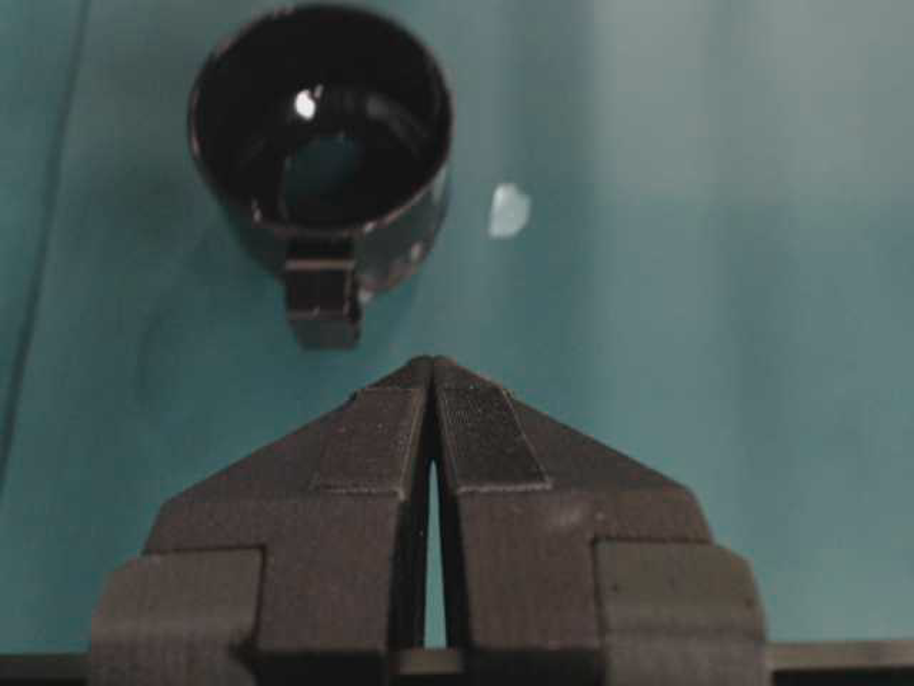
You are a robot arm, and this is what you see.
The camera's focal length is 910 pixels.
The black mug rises 62 millimetres from the table.
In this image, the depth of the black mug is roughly 306 millimetres.
